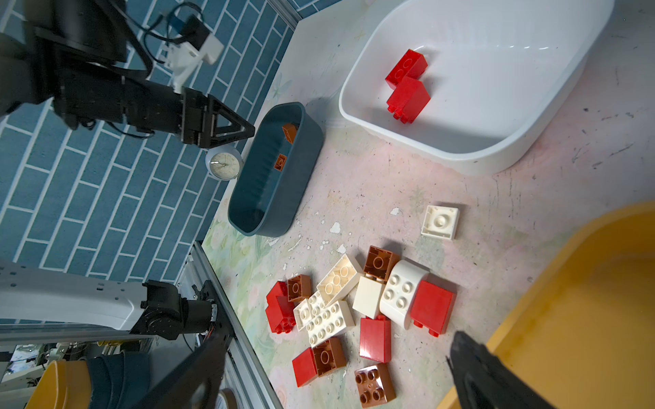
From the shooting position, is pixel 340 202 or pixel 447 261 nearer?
pixel 447 261

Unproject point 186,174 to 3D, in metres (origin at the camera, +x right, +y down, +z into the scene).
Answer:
(-0.431, -0.106, 0.677)

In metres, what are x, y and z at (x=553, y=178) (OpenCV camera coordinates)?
(0.196, -0.030, 0.205)

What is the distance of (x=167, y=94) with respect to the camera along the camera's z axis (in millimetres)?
281

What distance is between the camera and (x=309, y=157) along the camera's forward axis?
0.417m

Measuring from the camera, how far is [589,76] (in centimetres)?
20.8

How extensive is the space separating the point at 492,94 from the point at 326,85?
0.331m

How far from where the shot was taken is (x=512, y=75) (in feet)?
0.817

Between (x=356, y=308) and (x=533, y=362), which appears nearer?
(x=533, y=362)

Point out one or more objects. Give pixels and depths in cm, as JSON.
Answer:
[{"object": "clock", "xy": [223, 164], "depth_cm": 59.6}]

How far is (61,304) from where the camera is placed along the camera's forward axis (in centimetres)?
31.6

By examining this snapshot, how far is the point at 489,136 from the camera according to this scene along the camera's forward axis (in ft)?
0.811

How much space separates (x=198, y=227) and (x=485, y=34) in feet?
2.653

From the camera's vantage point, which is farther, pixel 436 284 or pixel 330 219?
pixel 330 219

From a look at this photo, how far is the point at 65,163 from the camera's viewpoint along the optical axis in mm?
522

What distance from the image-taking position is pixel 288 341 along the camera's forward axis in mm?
361

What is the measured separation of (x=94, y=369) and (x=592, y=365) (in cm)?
94.3

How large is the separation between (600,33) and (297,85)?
53.2 cm
